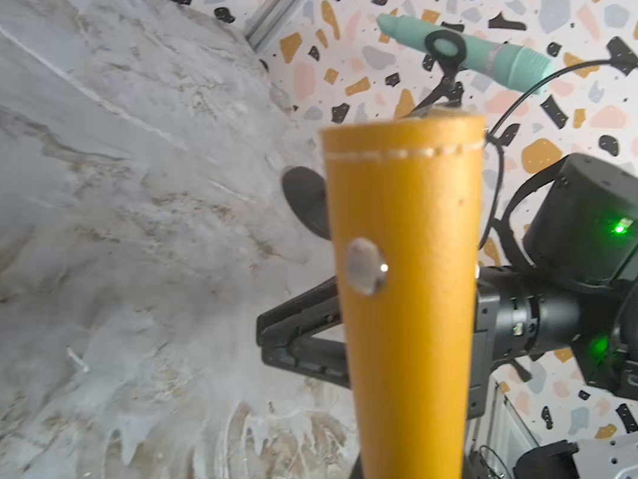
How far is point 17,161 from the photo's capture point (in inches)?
13.57

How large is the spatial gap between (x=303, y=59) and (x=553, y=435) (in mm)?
820

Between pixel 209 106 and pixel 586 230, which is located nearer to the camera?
pixel 586 230

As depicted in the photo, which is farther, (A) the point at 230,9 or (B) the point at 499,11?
(A) the point at 230,9

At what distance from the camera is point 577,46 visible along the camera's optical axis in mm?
563

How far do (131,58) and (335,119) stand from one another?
363mm

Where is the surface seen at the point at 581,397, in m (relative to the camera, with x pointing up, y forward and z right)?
(-0.274, 0.653, 0.482)

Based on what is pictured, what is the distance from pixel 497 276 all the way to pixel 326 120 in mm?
614

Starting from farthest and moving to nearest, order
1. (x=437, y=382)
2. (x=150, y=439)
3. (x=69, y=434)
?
(x=150, y=439), (x=69, y=434), (x=437, y=382)

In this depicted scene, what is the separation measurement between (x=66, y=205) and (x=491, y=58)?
41.3cm

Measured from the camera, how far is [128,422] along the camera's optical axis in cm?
29.0

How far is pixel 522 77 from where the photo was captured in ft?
1.320

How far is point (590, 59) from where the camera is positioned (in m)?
0.559

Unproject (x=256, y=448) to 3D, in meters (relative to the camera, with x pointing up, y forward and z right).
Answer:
(-0.153, 0.335, -0.044)

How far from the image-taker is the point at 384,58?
715 mm

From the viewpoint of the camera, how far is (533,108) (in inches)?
24.11

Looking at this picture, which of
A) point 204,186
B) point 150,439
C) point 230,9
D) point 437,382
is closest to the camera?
point 437,382

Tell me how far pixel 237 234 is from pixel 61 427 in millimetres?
225

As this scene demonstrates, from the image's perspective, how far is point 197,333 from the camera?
359 millimetres

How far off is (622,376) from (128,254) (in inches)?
14.45

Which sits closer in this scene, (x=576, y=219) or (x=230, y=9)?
(x=576, y=219)

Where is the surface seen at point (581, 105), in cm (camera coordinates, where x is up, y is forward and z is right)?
(20.4, 57.7, 42.5)

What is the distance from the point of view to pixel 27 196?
33.4 cm
